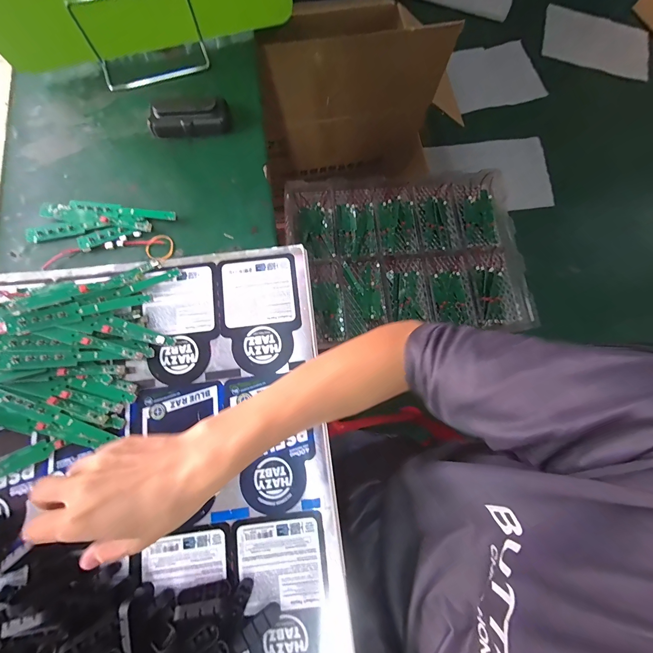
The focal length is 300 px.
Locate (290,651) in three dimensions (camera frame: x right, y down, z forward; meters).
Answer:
(-0.035, 0.315, 0.294)

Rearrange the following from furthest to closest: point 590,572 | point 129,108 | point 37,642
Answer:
point 129,108 → point 37,642 → point 590,572

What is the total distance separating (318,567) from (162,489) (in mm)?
185

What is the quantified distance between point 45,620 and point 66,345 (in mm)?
249

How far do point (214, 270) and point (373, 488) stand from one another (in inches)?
14.81

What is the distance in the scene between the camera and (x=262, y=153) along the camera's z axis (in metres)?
0.425

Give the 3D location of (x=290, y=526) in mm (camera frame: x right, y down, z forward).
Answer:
(-37, 208, 316)

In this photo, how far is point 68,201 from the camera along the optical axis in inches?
15.58

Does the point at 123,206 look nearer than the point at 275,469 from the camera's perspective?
No

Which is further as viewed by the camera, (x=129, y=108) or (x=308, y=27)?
(x=308, y=27)

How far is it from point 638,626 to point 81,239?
0.581m

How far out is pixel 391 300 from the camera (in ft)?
2.358

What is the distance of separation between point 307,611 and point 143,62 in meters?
0.748

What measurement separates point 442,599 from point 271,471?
8.73 inches

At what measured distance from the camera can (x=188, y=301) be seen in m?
0.362

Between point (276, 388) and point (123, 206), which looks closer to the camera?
point (276, 388)

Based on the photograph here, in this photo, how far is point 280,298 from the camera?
36.4 centimetres

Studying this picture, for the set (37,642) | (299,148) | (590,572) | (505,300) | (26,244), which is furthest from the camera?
(299,148)

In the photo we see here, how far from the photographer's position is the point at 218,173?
1.359 ft

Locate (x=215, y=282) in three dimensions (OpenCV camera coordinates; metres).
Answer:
(-0.134, -0.053, 0.367)

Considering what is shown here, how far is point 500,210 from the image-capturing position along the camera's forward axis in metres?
0.756

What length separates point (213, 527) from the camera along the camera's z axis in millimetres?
315

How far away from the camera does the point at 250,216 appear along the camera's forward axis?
0.405 meters
